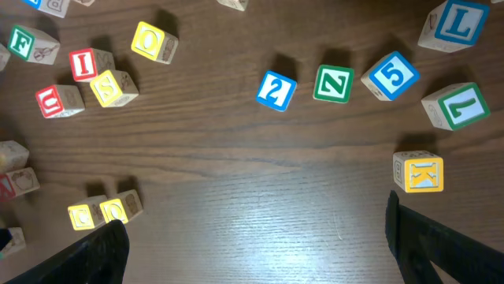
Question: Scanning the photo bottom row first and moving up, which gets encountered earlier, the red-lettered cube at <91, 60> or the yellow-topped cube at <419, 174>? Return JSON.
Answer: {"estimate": "the yellow-topped cube"}

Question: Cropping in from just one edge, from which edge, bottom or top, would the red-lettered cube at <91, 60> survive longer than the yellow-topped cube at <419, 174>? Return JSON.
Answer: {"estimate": "bottom"}

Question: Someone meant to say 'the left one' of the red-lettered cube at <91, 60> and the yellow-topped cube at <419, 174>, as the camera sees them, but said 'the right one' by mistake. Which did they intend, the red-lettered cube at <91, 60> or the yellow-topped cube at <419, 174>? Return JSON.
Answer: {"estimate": "the red-lettered cube"}

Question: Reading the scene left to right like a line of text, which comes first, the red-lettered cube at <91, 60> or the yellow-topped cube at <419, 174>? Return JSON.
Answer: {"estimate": "the red-lettered cube"}

